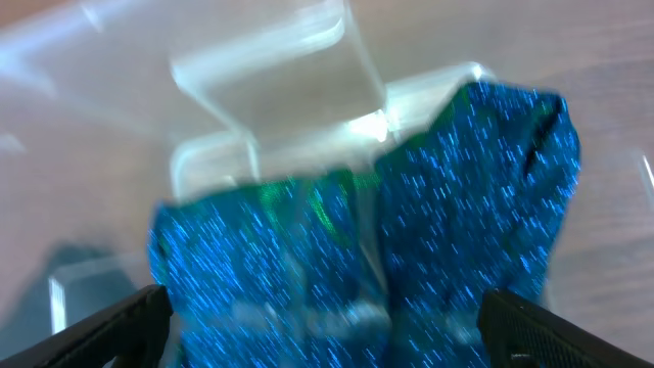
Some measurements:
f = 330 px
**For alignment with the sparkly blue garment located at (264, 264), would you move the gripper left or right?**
Left

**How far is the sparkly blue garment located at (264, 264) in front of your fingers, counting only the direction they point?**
About 0.081 metres

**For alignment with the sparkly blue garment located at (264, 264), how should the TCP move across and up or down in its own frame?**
0.035 metres to the left, then 0.050 metres down

